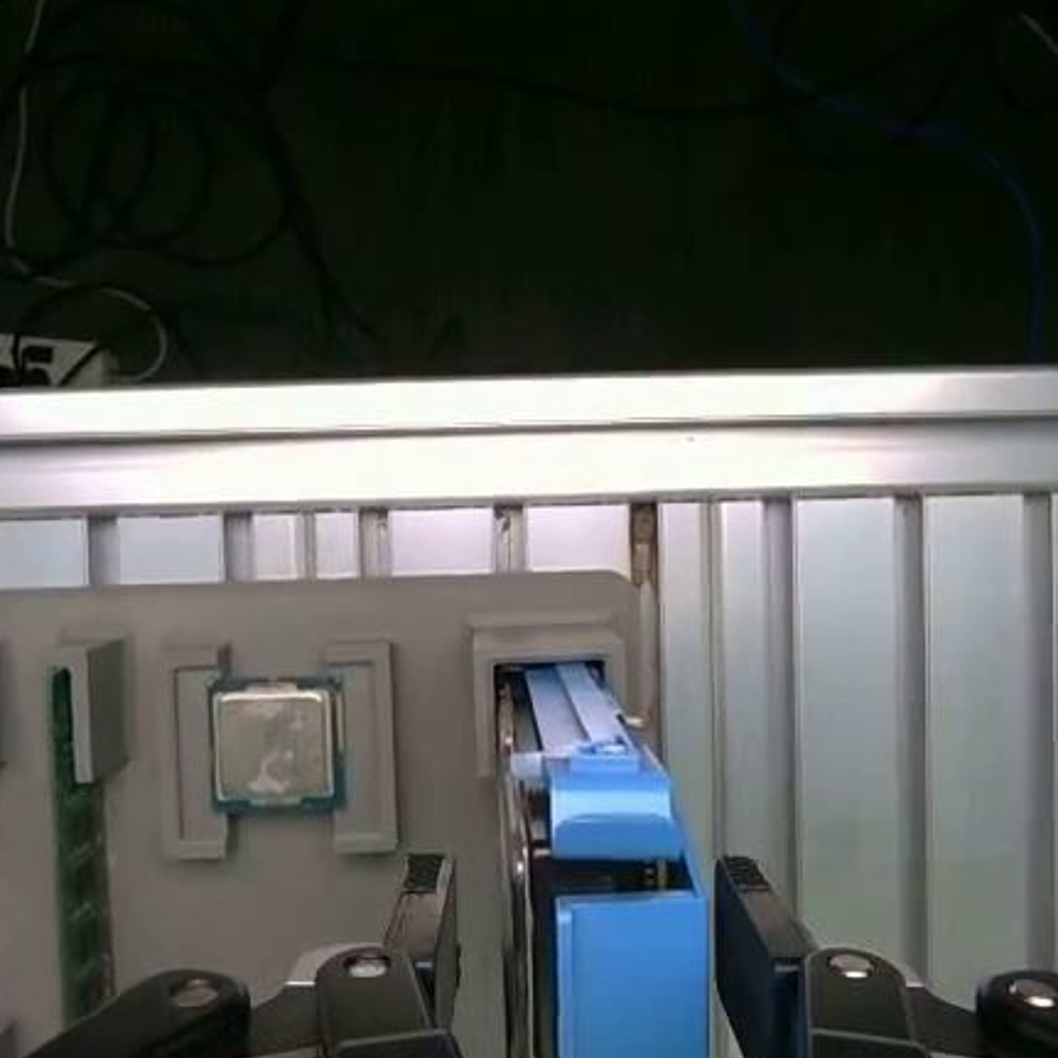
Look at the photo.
Q: need width of the processor at (276, 745)
Options: 2.3 centimeters | 3.5 centimeters
A: 3.5 centimeters
Q: Between the memory stick at (69, 823) and the disk at (627, 897), which is at greater depth?
Options: the memory stick | the disk
A: the memory stick
Q: I want to know how far the processor at (276, 745) is from the camera.
Options: 26.5 centimeters | 14.8 centimeters | 47.4 centimeters | 84.9 centimeters
A: 26.5 centimeters
